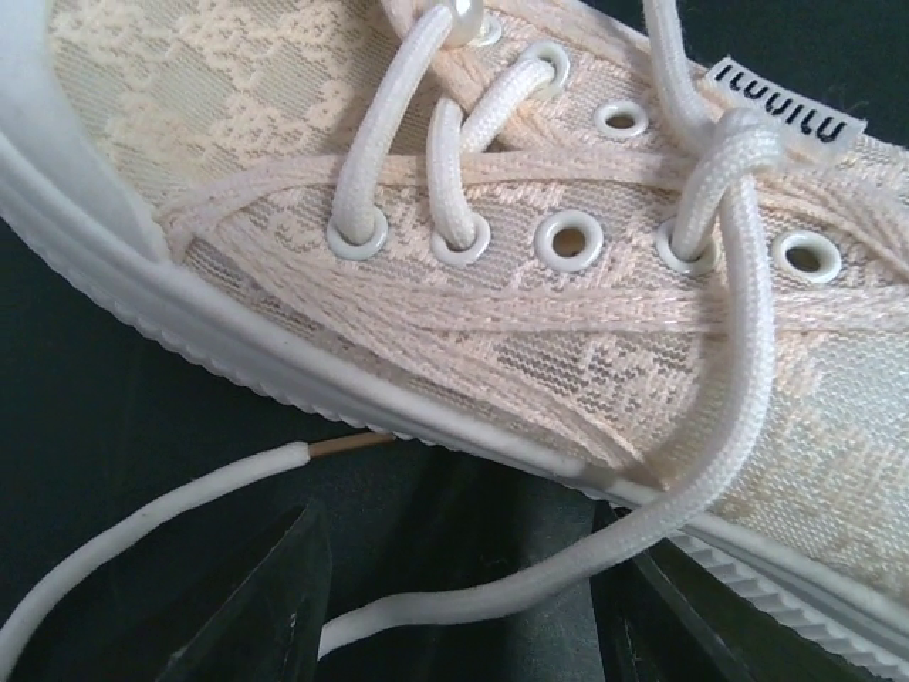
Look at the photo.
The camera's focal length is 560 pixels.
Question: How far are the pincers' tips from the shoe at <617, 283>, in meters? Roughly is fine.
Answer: about 0.05 m

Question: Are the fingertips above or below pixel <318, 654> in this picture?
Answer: above

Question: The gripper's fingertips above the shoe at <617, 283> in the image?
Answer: no

